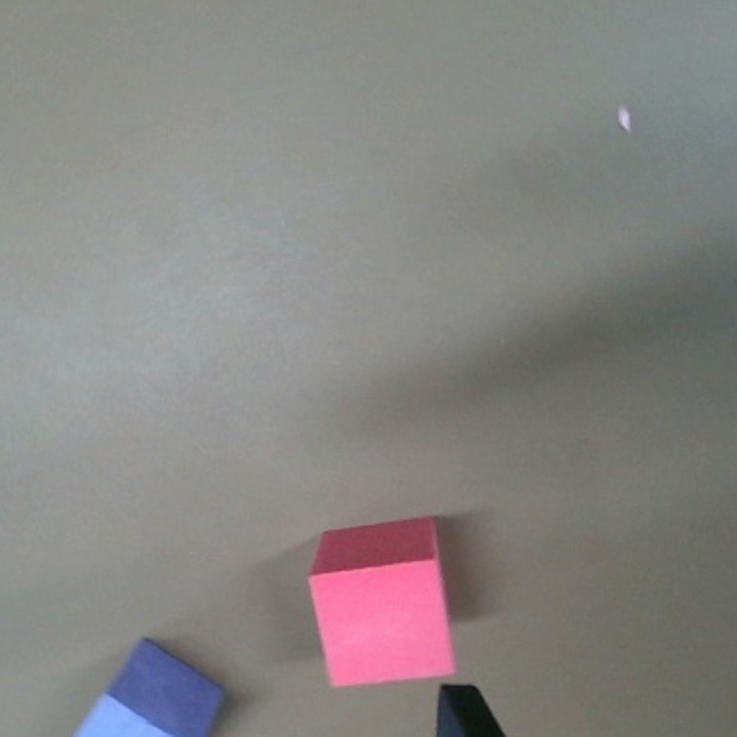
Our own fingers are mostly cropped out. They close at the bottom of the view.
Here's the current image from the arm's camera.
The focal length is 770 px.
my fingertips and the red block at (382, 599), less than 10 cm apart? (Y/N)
N.
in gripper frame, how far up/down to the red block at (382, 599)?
Down by 3.2 cm.
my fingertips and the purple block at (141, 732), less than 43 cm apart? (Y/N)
Y.
